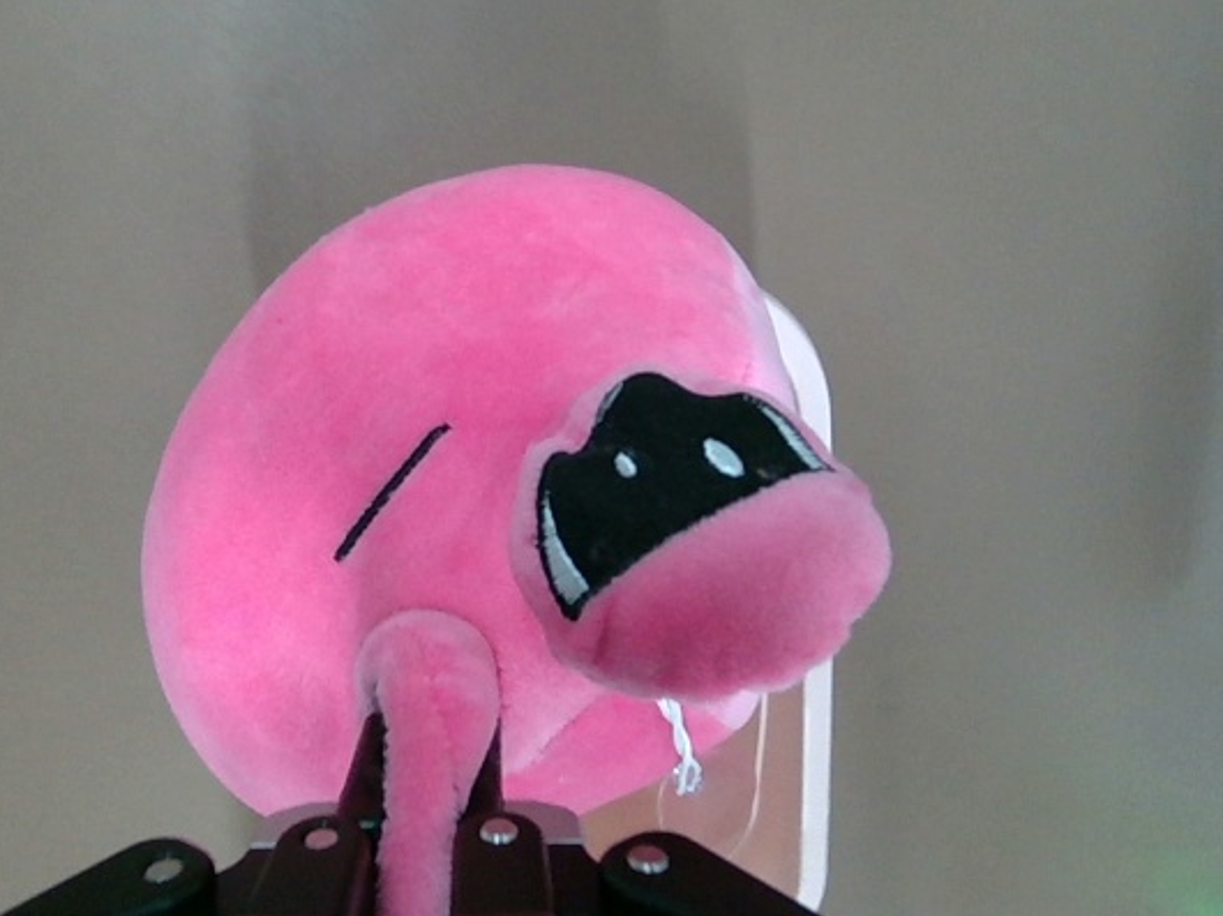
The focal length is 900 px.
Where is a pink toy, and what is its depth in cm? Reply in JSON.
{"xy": [492, 471], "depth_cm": 16.7}
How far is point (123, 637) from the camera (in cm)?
48.6
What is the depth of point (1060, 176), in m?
0.46
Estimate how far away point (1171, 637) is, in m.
0.54
